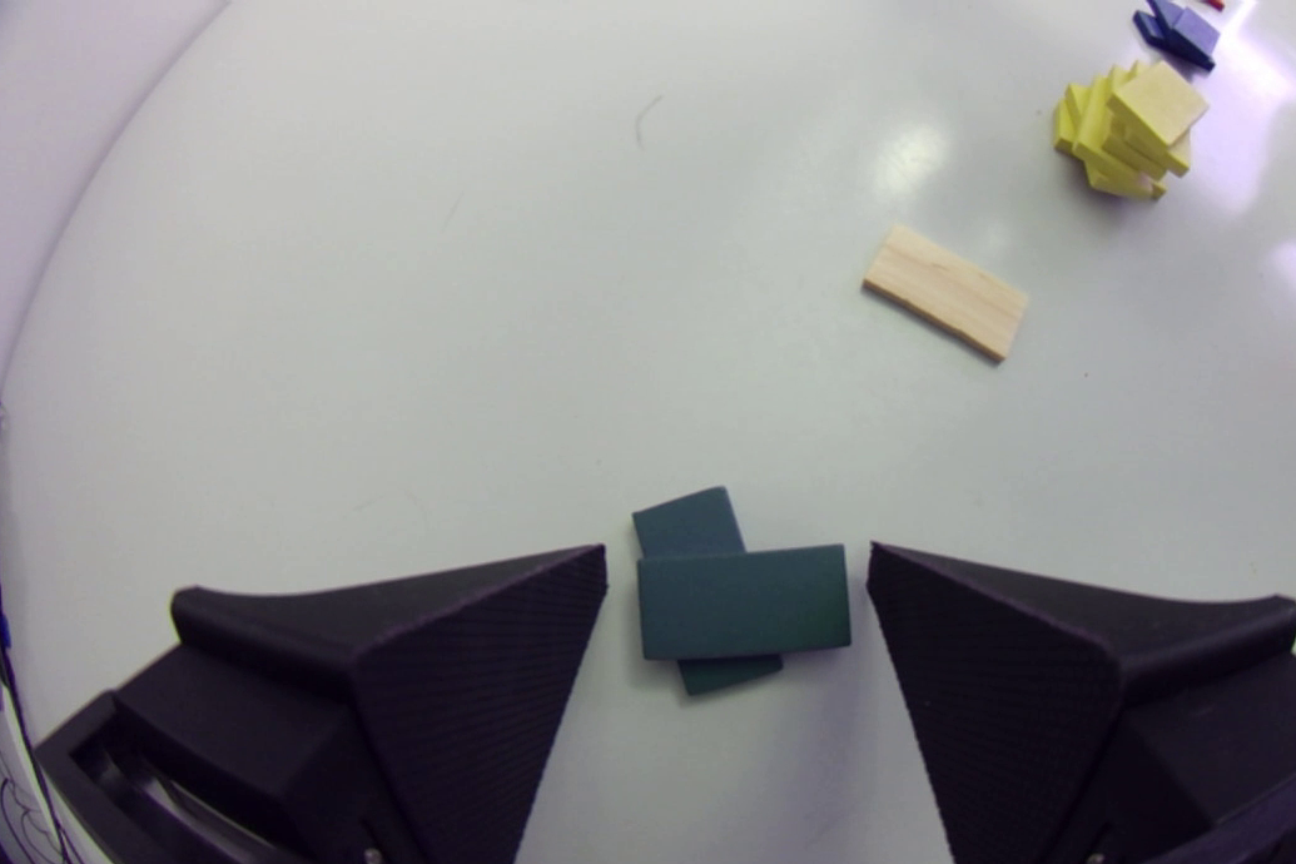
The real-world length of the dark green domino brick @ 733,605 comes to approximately 4.3 cm.
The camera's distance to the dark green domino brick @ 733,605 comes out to 11.4 cm.
